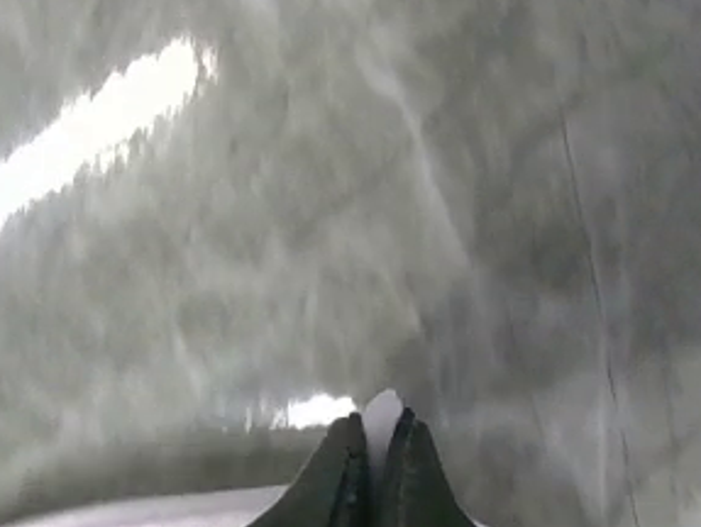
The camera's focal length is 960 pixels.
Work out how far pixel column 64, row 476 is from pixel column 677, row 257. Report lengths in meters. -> around 0.110 meters
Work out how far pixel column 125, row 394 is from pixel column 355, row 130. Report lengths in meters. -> around 0.060 meters
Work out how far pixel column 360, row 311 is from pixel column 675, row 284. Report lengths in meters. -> around 0.049 meters
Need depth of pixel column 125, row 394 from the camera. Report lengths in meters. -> around 0.163 meters
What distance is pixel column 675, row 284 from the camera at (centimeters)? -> around 14.6 centimeters
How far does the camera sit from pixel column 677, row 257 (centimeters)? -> around 14.4 centimeters
